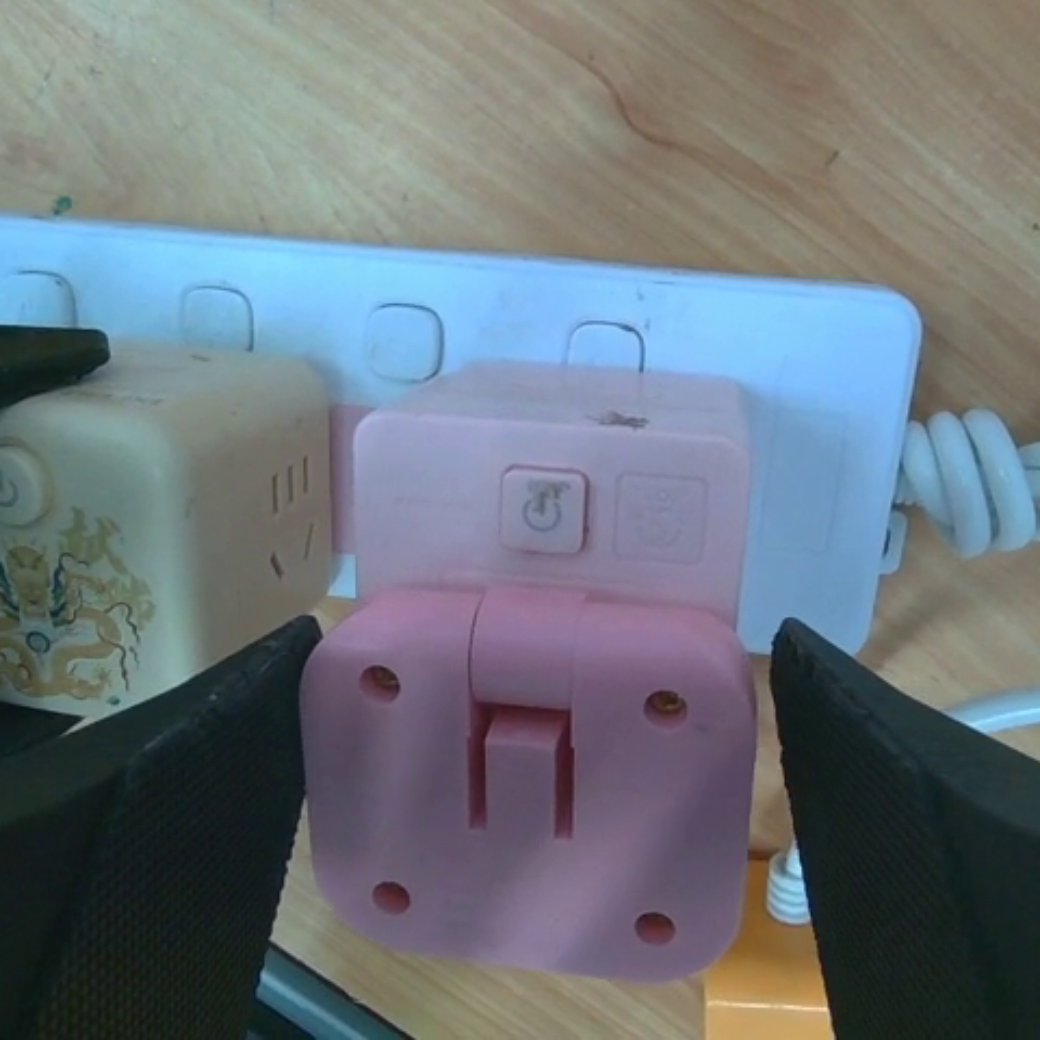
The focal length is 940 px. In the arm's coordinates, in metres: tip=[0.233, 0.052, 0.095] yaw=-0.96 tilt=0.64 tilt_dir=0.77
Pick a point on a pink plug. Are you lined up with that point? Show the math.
Pink plug: pixel (527, 692)
Spot straight below the gripper: (547, 636)
Gap right in the image ≈ 0.001 m
Gap up in the image ≈ 0.002 m
Image right, in the arm's axes = (cos(yaw), sin(yaw)) = (cos(-0.96), sin(-0.96)) = (0.574, -0.819)
Image up, in the arm's axes = (-sin(yaw), cos(yaw)) = (0.819, 0.574)
Move = gap right × image right + gap up × image up = 0.001 × (0.574, -0.819) + 0.002 × (0.819, 0.574) = (0.002, 0.000) m
Target = tip + move = (0.233, 0.052) + (0.002, 0.000) = (0.235, 0.052) m
Distance to move = √(0.002² + 0.000²) = 0.002 m
Lined up (within 0.02 m)? 0.002 < 0.02, so yes
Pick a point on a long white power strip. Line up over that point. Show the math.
Long white power strip: pixel (380, 313)
Spot straight below the gripper: (547, 636)
Gap right in the image ≈ -0.042 m
Gap up in the image ≈ 0.049 m
Image right, in the arm's axes = (cos(yaw), sin(yaw)) = (cos(-0.96), sin(-0.96)) = (0.574, -0.819)
Image up, in the arm's axes = (-sin(yaw), cos(yaw)) = (0.819, 0.574)
Move = gap right × image right + gap up × image up = -0.042 × (0.574, -0.819) + 0.049 × (0.819, 0.574) = (0.016, 0.063) m
Target = tip + move = (0.233, 0.052) + (0.016, 0.063) = (0.249, 0.115) m
Distance to move = √(0.016² + 0.063²) = 0.065 m
Lined up to begin with (within 0.02 m)? 0.065 ≥ 0.02, so no
